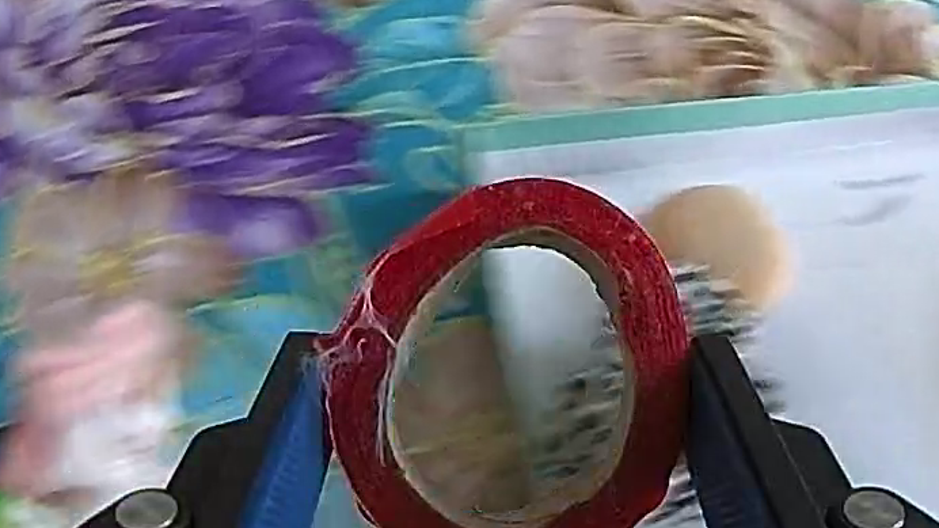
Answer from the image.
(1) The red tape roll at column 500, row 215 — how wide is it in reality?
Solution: Approx. 5.5 cm
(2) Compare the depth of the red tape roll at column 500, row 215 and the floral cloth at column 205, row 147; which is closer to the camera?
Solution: The red tape roll
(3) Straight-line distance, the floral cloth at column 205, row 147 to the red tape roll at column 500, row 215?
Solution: Approx. 20.0 cm
